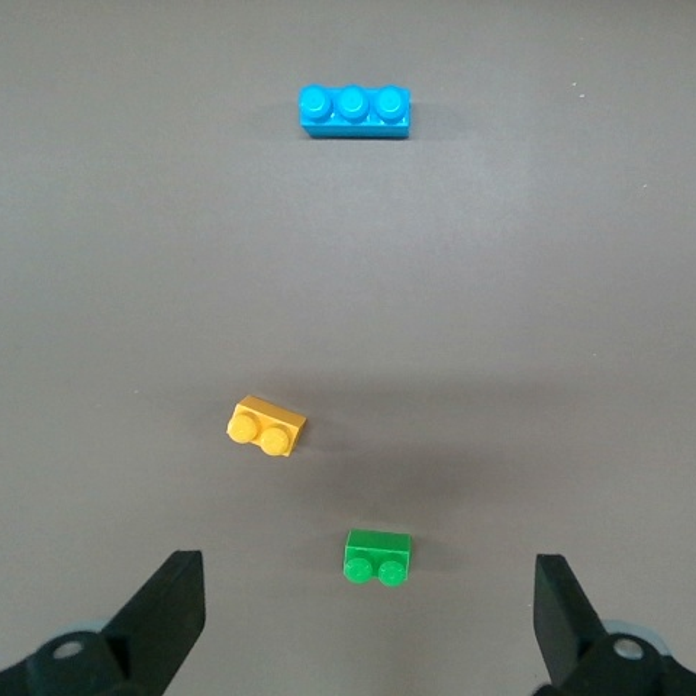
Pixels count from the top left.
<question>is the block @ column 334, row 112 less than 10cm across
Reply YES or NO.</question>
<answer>YES</answer>
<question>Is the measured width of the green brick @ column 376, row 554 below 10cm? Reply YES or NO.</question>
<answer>YES</answer>
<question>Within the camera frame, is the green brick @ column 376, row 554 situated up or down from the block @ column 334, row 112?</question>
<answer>down</answer>
